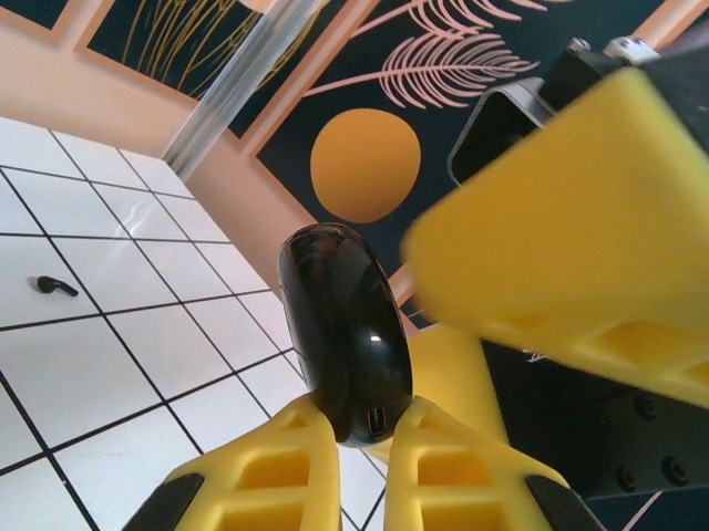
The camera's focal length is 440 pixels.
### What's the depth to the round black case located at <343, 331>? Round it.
about 8 cm

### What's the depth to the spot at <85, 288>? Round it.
about 40 cm

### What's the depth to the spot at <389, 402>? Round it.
about 8 cm

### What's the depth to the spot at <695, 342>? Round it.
about 5 cm

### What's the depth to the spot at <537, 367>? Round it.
about 15 cm

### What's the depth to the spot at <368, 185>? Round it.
about 68 cm

